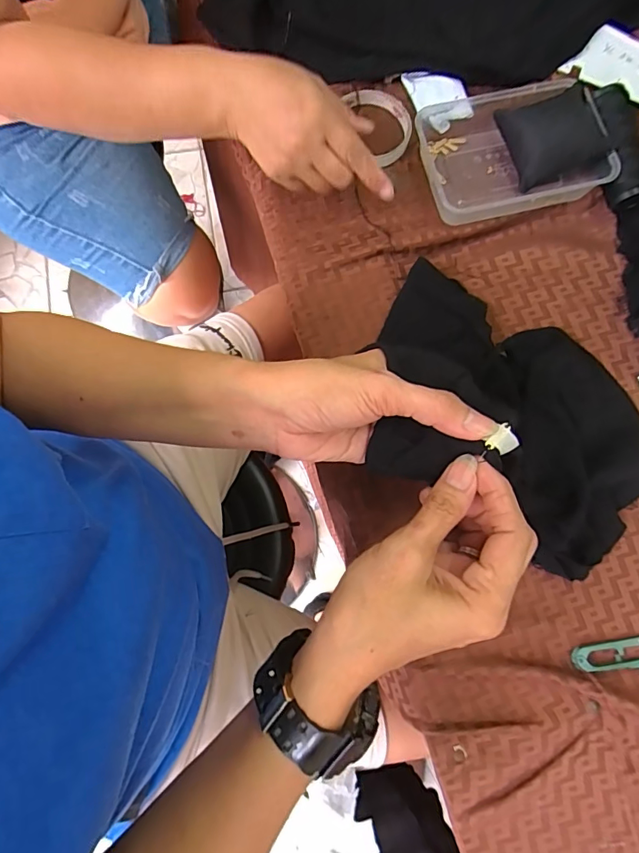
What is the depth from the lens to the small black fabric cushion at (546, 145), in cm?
45.1
